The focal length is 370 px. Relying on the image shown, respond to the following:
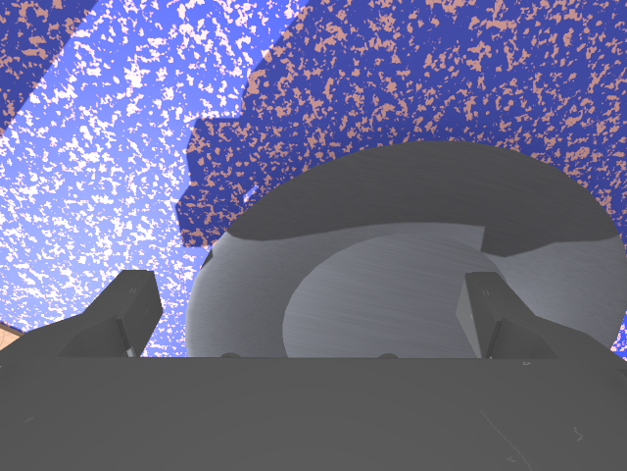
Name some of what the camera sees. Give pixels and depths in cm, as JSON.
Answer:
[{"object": "plate", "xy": [405, 255], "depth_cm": 15.2}]

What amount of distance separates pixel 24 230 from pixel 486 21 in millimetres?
181

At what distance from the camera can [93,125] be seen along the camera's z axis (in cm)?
12.8

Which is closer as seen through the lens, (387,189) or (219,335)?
(387,189)

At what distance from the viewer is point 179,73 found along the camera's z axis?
0.394ft

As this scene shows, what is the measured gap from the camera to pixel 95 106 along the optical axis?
12.5cm

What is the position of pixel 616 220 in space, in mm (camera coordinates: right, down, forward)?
(123, -6, 151)

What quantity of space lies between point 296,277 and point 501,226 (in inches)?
3.20

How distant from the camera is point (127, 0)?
0.361 ft

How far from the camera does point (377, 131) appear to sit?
5.16 inches

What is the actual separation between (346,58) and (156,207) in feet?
0.288

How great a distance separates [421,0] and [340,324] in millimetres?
127

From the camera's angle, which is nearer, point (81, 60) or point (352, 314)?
point (81, 60)

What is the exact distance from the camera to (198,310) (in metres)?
0.149

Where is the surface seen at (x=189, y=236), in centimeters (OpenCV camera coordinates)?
(-5.0, 0.1, 15.0)

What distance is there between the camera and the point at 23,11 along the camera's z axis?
11.1 centimetres

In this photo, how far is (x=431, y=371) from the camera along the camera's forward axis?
71mm

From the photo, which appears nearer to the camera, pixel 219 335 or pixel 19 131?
pixel 19 131
